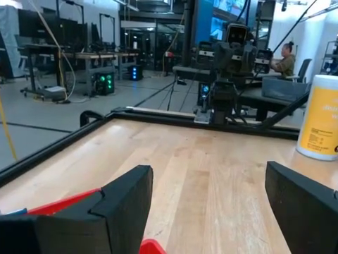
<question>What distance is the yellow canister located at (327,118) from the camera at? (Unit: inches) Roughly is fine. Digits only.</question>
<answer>21</answer>
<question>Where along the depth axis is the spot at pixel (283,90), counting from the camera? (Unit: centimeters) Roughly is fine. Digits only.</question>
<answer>99</answer>
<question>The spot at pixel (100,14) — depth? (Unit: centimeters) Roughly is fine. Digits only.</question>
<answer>530</answer>
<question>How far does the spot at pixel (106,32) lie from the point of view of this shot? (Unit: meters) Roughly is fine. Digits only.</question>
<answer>5.55</answer>
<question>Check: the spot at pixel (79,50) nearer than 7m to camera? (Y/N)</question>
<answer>Y</answer>
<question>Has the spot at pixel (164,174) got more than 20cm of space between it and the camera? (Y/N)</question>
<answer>Y</answer>
